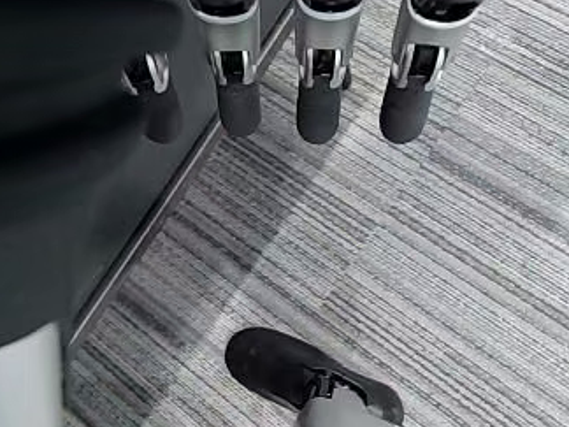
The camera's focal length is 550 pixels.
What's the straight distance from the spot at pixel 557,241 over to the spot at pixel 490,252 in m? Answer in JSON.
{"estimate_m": 0.065}
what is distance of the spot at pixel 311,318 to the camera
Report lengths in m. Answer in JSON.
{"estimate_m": 0.591}
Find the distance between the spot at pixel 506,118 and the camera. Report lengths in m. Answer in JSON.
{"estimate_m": 0.600}
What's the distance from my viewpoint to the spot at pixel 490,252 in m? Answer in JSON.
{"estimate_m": 0.576}
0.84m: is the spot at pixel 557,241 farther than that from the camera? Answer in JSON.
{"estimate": false}
